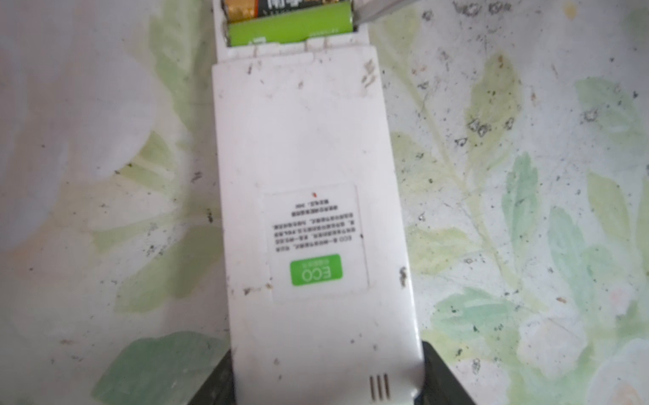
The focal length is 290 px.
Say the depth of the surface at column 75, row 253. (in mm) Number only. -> 104
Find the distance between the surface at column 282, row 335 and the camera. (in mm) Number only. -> 81
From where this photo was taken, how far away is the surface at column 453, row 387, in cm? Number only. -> 7
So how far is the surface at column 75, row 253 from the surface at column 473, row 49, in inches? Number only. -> 7
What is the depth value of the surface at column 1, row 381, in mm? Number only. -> 101
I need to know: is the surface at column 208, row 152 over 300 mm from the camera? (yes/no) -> No.
